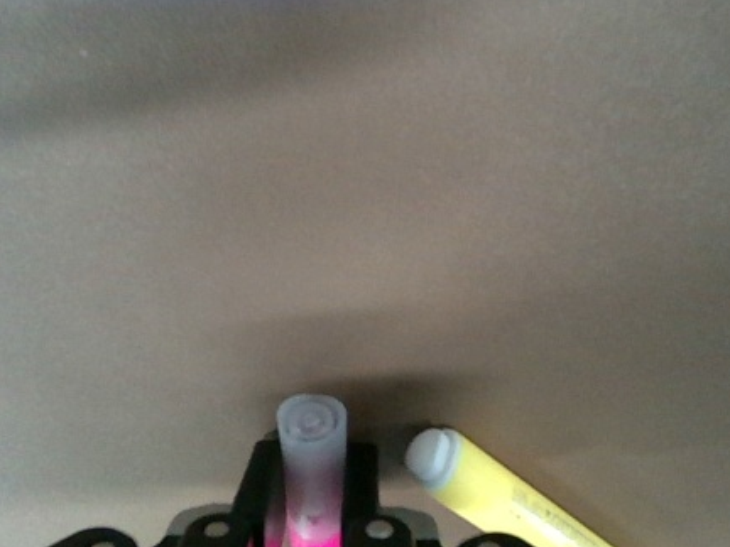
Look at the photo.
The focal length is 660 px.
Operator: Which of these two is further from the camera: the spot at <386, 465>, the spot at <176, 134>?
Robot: That would be the spot at <386, 465>.
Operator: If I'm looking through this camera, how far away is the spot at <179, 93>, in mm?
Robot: I'd say 111mm.
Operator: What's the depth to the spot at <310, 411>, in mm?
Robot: About 144mm.
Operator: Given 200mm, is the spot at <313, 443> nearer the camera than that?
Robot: yes
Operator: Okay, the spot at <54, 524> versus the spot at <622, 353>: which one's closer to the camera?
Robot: The spot at <622, 353>.
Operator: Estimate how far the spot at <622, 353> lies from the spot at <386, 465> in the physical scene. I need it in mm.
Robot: 63mm or so.
